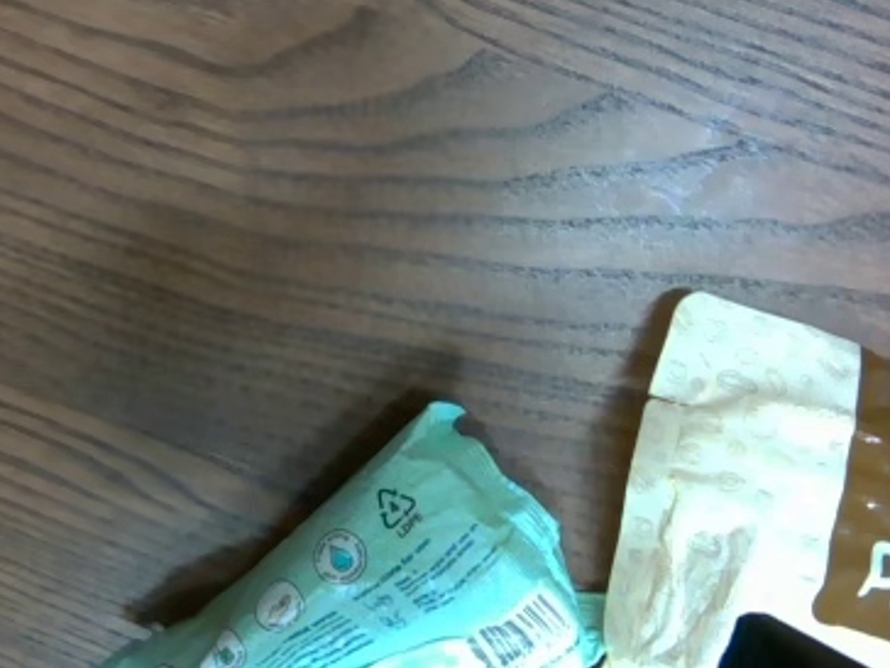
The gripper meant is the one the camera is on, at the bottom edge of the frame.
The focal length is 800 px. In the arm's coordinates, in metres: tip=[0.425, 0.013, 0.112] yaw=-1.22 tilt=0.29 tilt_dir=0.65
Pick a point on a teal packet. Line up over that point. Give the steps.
Teal packet: at (407, 620)
Spot straight below the gripper: (366, 418)
Offset right in the picture ≈ 0.012 m
Offset up in the picture ≈ -0.044 m
Picture right, in the arm's axes = (cos(yaw), sin(yaw)) = (cos(-1.22), sin(-1.22)) = (0.344, -0.939)
Picture up, in the arm's axes = (-sin(yaw), cos(yaw)) = (0.939, 0.344)
Move = offset right * picture right + offset up * picture up = 0.012 * (0.344, -0.939) + (-0.044) * (0.939, 0.344) = (-0.037, -0.026) m
New position = tip + move = (0.425, 0.013) + (-0.037, -0.026) = (0.388, -0.013) m
Distance to move = sqrt((-0.037)^2 + (-0.026)^2) = 0.045 m
Lined up to begin with (within 0.02 m)? 0.045 >= 0.02, so no
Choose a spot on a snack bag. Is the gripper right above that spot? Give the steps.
Snack bag: at (869, 505)
Spot straight below the gripper: (366, 418)
Offset right in the picture ≈ 0.111 m
Offset up in the picture ≈ -0.008 m
Picture right, in the arm's axes = (cos(yaw), sin(yaw)) = (cos(-1.22), sin(-1.22)) = (0.344, -0.939)
Picture up, in the arm's axes = (-sin(yaw), cos(yaw)) = (0.939, 0.344)
Move = offset right * picture right + offset up * picture up = 0.111 * (0.344, -0.939) + (-0.008) * (0.939, 0.344) = (0.031, -0.107) m
New position = tip + move = (0.425, 0.013) + (0.031, -0.107) = (0.456, -0.094) m
Distance to move = sqrt(0.031^2 + (-0.107)^2) = 0.111 m
Lined up (within 0.02 m)? 0.111 >= 0.02, so no
